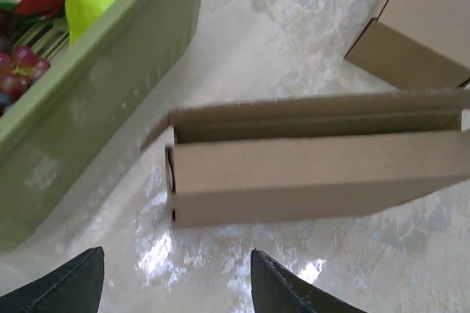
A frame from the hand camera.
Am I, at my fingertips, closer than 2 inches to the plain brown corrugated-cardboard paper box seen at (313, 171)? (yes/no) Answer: no
